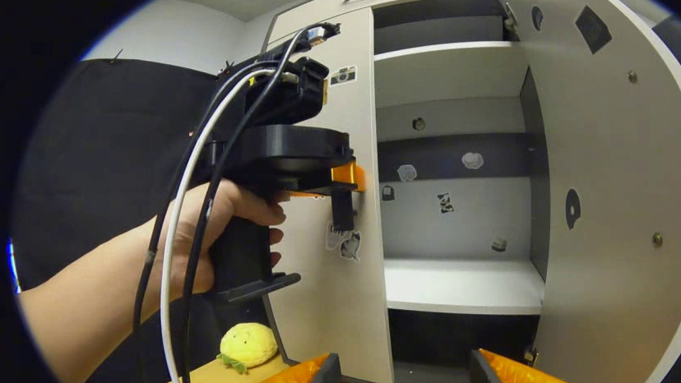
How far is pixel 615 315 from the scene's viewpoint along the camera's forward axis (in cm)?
7.6

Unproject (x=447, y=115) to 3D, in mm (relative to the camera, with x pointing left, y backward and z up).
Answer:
(-250, -597, 226)

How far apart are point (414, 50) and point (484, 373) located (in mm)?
505

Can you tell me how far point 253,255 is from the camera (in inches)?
7.59

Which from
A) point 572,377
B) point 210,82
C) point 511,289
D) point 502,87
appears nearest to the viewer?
point 572,377

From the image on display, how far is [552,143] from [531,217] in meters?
0.324

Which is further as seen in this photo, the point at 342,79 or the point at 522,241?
the point at 522,241

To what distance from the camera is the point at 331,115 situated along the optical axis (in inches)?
15.30

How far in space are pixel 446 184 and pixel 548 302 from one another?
0.410 metres

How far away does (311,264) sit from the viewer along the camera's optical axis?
401 millimetres

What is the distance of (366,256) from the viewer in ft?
1.200

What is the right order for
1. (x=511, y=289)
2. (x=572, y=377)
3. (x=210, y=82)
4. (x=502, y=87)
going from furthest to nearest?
1. (x=210, y=82)
2. (x=502, y=87)
3. (x=511, y=289)
4. (x=572, y=377)

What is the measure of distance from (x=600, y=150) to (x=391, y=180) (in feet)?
1.806

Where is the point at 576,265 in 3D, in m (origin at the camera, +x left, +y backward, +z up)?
(-0.214, -0.160, -0.067)

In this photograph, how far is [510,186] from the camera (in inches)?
20.19

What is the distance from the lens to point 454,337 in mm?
473

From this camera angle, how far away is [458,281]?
0.404m

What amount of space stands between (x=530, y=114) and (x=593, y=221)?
389 millimetres

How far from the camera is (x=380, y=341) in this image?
1.185ft

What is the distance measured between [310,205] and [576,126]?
35.6 centimetres

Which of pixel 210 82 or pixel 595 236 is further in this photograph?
pixel 210 82

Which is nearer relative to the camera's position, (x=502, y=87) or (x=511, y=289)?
(x=511, y=289)

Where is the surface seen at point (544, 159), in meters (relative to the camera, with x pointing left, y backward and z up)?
(-0.323, -0.334, 0.077)
